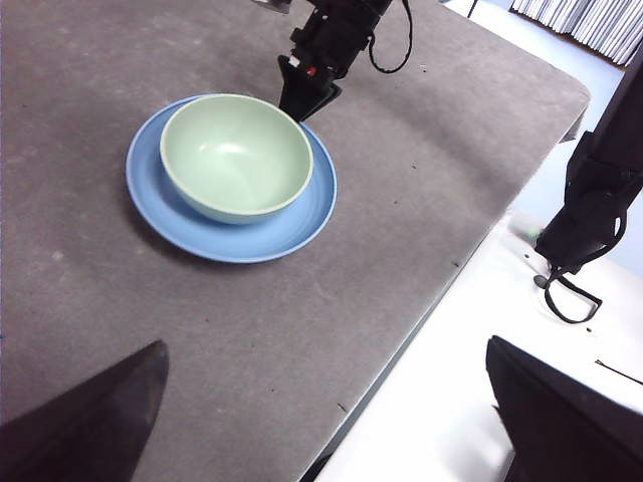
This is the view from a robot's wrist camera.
distance from camera to the point at <470, 277>?
A) 103.3cm B) 51.1cm
-> B)
How far back from the lens is the dark grey table @ <101, 302>?
A) 171.5cm B) 39.5cm C) 82.3cm D) 357.2cm
-> B)
whether the plate @ <302, 215> is farther from the viewer than the point at <313, 387>
A) No B) Yes
-> B)
What's the camera's distance to the bowl @ <236, 155>?
A) 11.7cm B) 50.0cm C) 24.2cm
-> B)
For this image, determine the depth of the point at <603, 340>.
A) 100.8cm B) 49.2cm C) 24.0cm
-> B)
what depth is the point at <191, 374> at
A) 75.2cm B) 151.0cm C) 37.4cm D) 18.6cm
-> C)
How far from the camera would you say the point at <355, 358> is?
A) 41.6cm B) 19.7cm C) 28.6cm
-> A)
how much deeper in the frame is the point at <381, 115> than the point at <16, 135>
A) 17.7cm B) 10.1cm
-> A)
